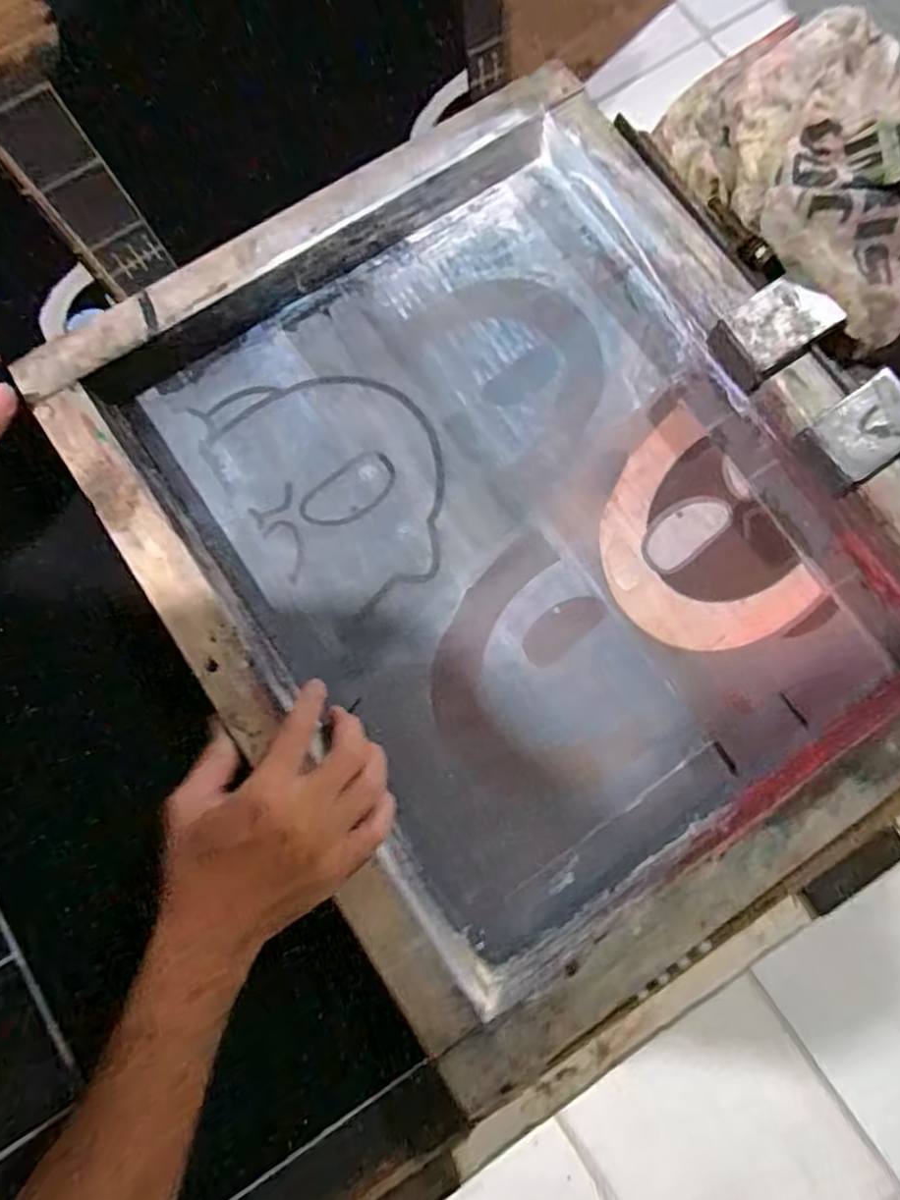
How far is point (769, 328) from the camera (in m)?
0.452
